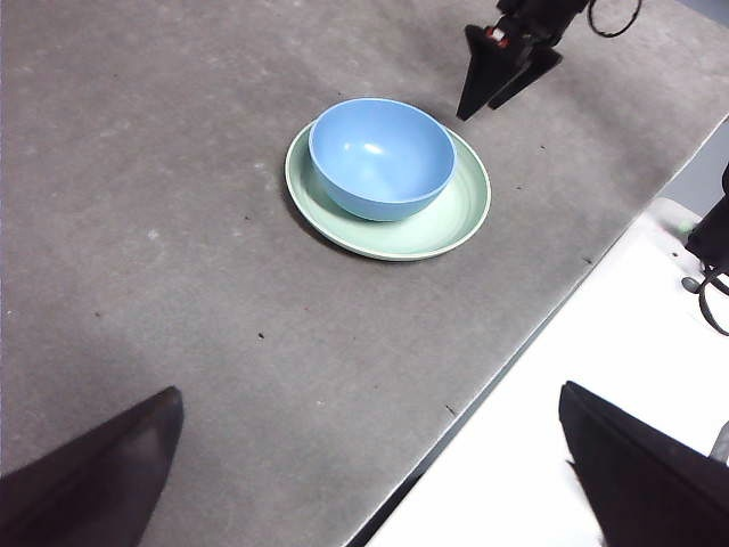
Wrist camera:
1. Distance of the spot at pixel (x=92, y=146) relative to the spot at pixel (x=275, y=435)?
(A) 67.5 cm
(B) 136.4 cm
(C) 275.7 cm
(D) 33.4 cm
D
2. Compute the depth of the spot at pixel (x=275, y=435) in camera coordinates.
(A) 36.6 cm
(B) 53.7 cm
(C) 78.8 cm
A
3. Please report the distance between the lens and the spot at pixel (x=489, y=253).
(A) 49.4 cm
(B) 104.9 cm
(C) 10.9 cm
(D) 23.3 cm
A
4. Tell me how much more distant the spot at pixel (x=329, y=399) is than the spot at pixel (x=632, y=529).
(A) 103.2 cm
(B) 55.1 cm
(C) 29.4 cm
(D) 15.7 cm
C
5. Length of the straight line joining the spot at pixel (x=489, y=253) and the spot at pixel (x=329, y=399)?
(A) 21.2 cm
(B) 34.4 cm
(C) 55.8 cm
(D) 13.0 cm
A
